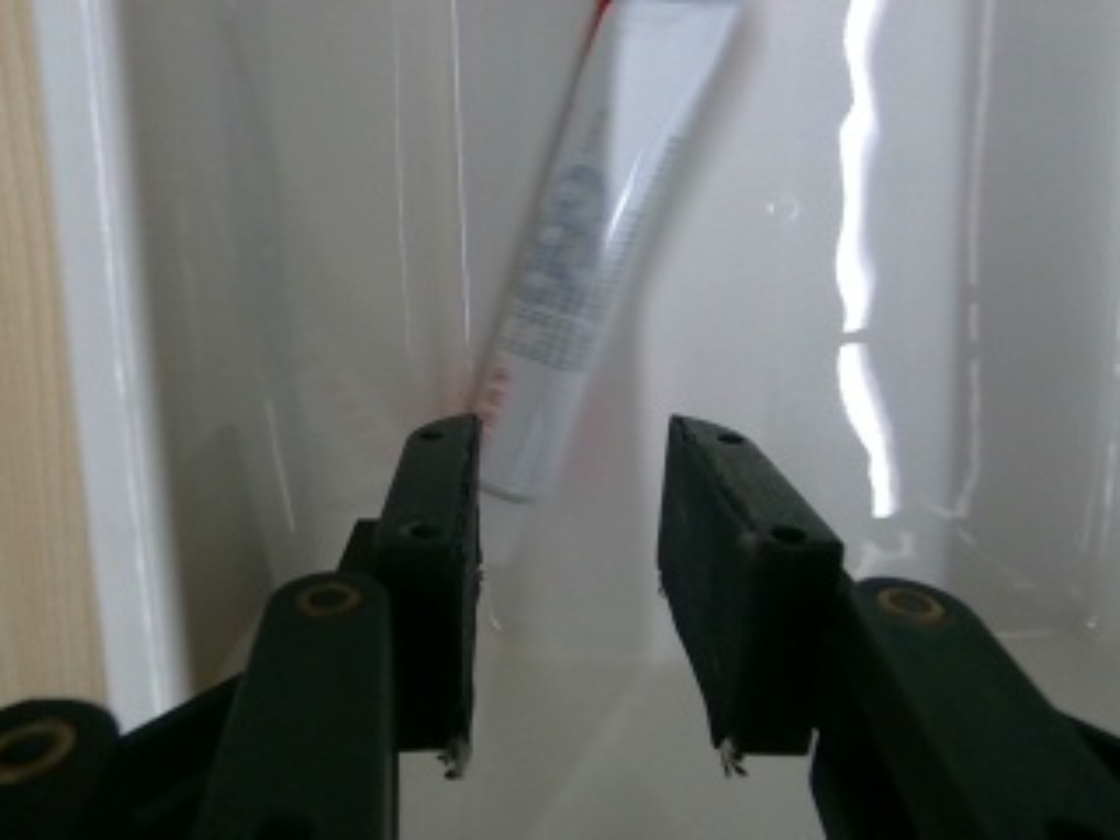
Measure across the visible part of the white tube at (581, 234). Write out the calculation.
True size ≈ 2.3 cm
Opposite edges: (541, 218), (632, 254)
Size in pixels = √((632 − 541)² + (254 − 218)²) = 98 px
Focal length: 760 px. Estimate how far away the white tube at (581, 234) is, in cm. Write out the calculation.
Depth = focal length × true size ÷ size in pixels = 760 × 2.3 ÷ 98 = 17.8 cm
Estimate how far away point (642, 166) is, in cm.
17.6
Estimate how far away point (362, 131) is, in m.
0.181
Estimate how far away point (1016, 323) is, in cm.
17.7
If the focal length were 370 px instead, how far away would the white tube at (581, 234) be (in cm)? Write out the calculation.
Depth = focal length × true size ÷ size in pixels = 370 × 2.3 ÷ 98 = 8.7 cm
